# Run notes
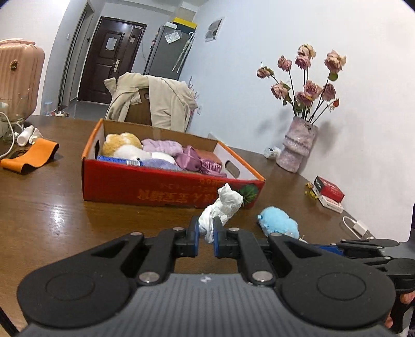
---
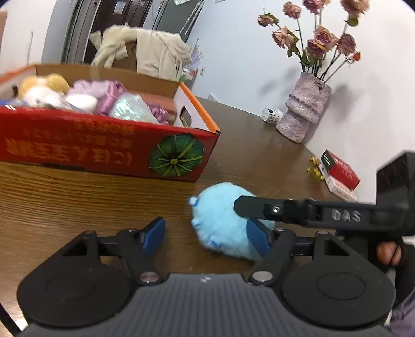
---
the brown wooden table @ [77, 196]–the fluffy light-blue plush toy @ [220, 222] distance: 5.4 inches
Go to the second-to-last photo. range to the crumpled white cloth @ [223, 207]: 6.6 inches
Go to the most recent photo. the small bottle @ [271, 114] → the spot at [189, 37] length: 98.3 inches
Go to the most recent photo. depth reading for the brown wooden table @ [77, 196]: 6.1 inches
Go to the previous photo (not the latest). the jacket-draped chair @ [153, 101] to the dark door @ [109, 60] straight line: 151.9 inches
